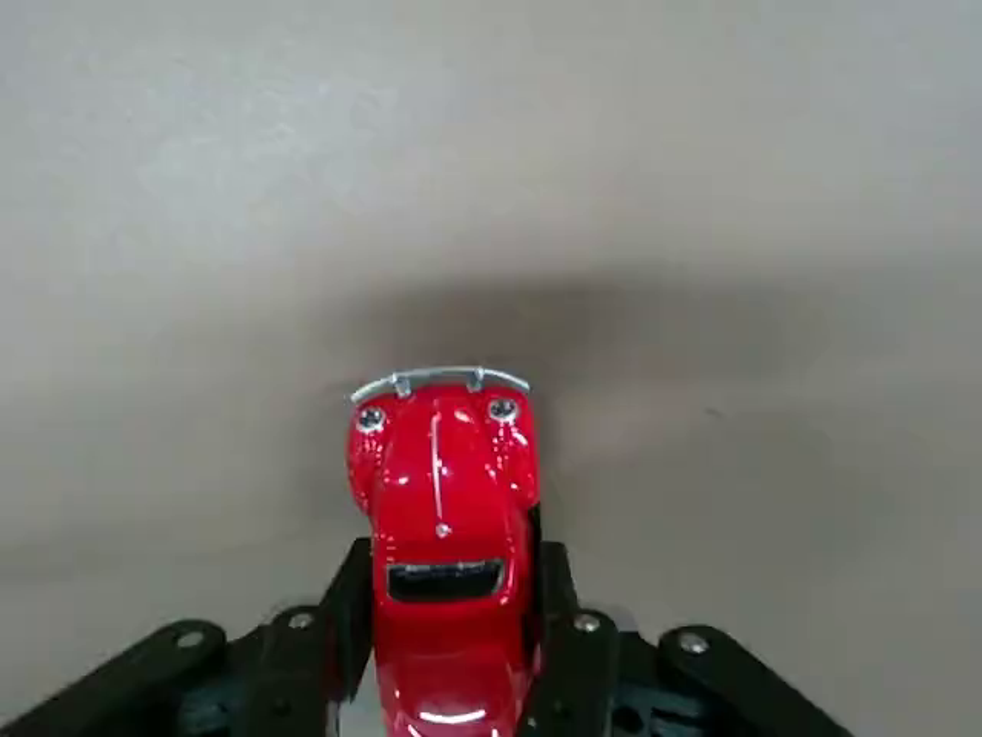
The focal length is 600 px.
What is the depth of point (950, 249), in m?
0.167
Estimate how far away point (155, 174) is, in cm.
16.1
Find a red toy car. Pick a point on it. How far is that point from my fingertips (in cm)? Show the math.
Where the fingertips would meet: pixel (462, 570), depth ≈ 15.6 cm
Red toy car: pixel (441, 441), depth ≈ 13.3 cm
Forward = object depth - fingertip depth = 13.3 - 15.6 = -2.3 cm
Right of the fingertips ≈ -0.3 cm
Down from the fingertips ≈ -3.6 cm
Straight-line distance = sqrt(forward^2 + right^2 + down^2) = sqrt((-2.3)^2 + (-0.3)^2 + (-3.6)^2) = 4.3 cm
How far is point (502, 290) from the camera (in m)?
0.169
